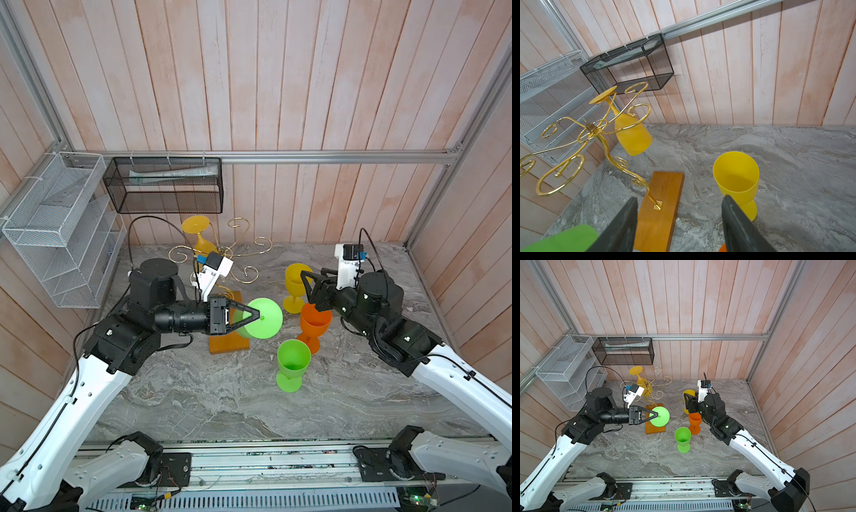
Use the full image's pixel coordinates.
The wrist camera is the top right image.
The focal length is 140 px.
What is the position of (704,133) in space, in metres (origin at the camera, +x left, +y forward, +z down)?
(-0.070, 0.624, 0.032)

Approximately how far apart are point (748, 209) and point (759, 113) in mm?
332

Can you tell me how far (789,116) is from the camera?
530 mm

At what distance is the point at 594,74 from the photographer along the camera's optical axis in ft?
1.886

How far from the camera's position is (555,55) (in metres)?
0.579

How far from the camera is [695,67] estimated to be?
53.9 cm

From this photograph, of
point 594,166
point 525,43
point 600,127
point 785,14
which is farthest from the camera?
point 594,166

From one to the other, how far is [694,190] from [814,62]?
48.4 centimetres

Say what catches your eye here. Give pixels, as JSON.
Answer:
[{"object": "yellow wine glass", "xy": [633, 135]}]

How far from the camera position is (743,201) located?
0.928 ft

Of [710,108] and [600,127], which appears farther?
[710,108]

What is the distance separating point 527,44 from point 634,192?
0.680 metres

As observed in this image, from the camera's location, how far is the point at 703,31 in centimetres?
45.4

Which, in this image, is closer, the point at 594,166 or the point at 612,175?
the point at 612,175

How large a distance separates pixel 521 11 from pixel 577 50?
0.206 metres

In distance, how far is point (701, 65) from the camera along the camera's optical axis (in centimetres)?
52.7

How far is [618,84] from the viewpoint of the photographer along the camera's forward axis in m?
0.634

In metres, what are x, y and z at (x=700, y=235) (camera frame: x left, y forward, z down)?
(-0.031, 0.369, 0.265)
